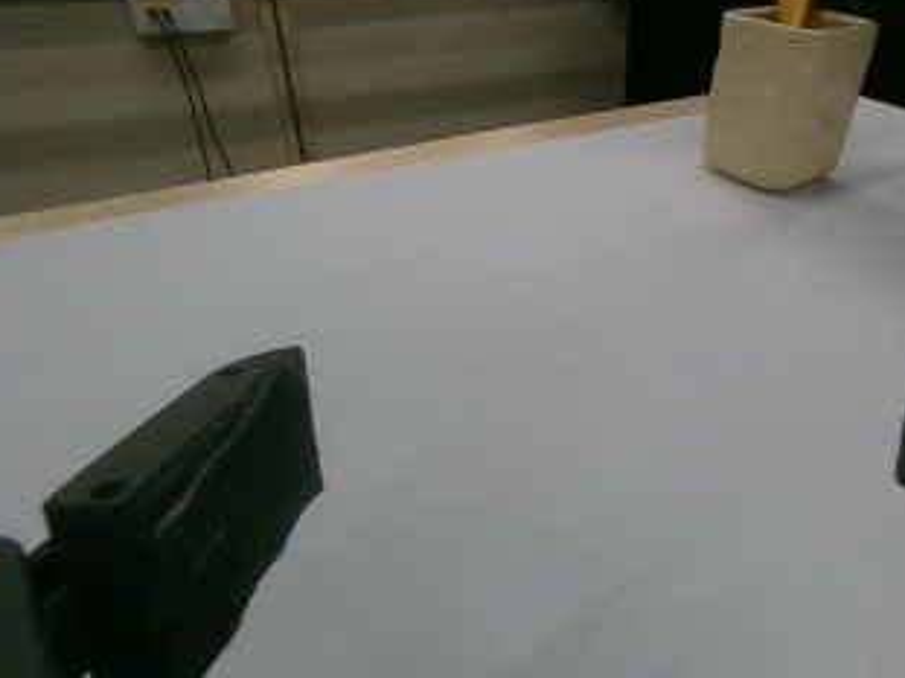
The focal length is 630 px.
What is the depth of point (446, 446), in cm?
24.1
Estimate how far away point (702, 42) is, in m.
1.252
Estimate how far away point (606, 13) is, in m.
1.767
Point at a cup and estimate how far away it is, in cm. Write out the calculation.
Pixel: (784, 91)
Endpoints: (771, 191), (799, 28)
Span in the image = √((799 − 771)² + (191 − 28)²) = 165 px
Physical span ≈ 10.5 cm
Distance = focal length × physical span ÷ span in the image = 630 × 10.5 ÷ 165 = 40.1 cm
